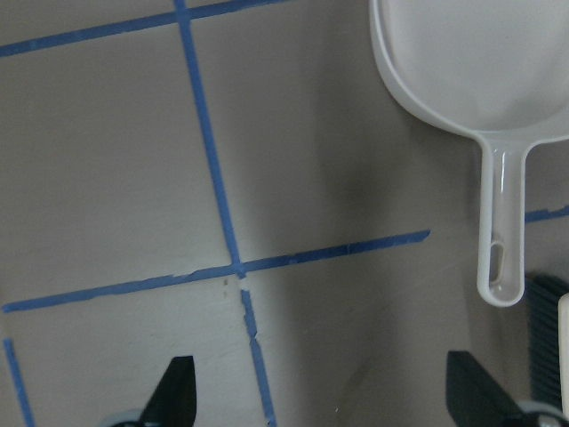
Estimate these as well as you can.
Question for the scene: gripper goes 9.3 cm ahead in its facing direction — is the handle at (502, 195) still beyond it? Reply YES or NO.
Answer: YES
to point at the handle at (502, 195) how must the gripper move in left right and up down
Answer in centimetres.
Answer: right by 15.3 cm, then up by 5.4 cm
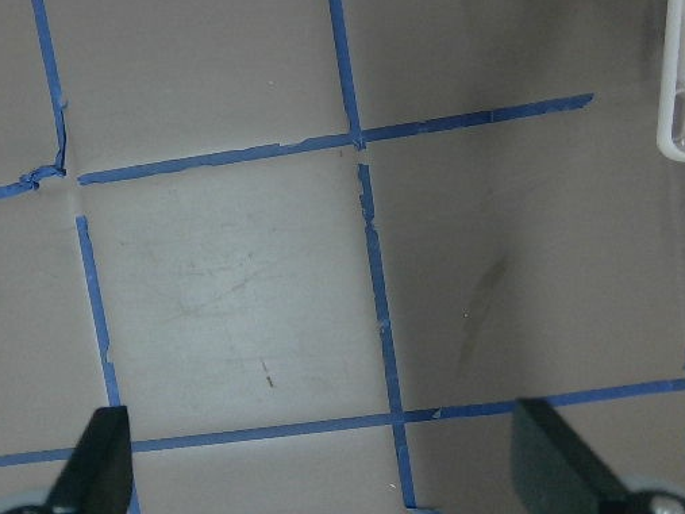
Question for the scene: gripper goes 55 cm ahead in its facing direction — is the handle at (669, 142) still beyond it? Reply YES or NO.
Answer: NO
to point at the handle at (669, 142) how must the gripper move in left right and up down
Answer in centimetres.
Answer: right by 24.1 cm, then up by 6.1 cm
